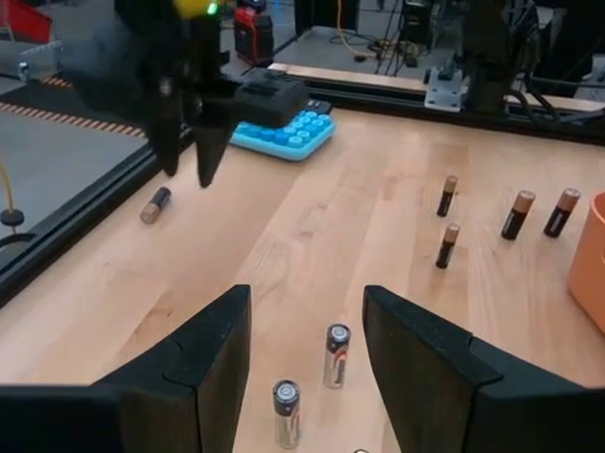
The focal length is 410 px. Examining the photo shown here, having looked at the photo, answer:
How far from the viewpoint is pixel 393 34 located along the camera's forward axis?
4.086 metres

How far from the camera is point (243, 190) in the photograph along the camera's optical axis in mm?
455

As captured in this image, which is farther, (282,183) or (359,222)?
(282,183)

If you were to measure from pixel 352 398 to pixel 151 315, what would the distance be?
163 mm

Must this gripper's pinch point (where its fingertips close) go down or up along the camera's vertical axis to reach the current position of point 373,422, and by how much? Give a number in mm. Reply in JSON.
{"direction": "down", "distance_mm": 102}

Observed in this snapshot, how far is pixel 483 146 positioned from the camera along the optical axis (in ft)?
1.829

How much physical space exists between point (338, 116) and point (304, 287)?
0.357 m

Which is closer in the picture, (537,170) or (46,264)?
(46,264)

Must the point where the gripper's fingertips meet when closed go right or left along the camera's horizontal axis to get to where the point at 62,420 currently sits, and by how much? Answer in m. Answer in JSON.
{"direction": "left", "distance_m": 0.024}

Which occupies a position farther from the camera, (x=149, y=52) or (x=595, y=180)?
(x=595, y=180)

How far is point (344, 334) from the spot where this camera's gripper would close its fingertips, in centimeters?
14.6

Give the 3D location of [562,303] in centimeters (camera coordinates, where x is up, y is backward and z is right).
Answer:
(-6.3, -34.1, 21.1)

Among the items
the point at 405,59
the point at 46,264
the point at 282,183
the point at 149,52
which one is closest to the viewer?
the point at 149,52

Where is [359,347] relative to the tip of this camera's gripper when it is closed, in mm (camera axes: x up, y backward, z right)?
(-68, -188, 38)

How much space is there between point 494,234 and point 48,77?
372.0 centimetres

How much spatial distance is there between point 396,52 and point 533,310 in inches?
149.36

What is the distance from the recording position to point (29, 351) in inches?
11.01

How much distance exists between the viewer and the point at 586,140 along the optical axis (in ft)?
1.884

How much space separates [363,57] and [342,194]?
11.873 ft

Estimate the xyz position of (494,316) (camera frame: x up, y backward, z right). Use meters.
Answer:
(-0.071, -0.328, 0.151)

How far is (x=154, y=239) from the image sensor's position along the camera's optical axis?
0.382 meters

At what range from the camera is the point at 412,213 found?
17.01 inches

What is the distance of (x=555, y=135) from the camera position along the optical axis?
582mm

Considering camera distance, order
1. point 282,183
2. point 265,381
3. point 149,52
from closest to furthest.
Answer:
point 149,52
point 265,381
point 282,183

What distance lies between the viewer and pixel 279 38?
13.236ft

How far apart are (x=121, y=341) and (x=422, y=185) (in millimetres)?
352

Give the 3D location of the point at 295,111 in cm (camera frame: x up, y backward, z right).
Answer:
(7.4, -26.5, -0.5)
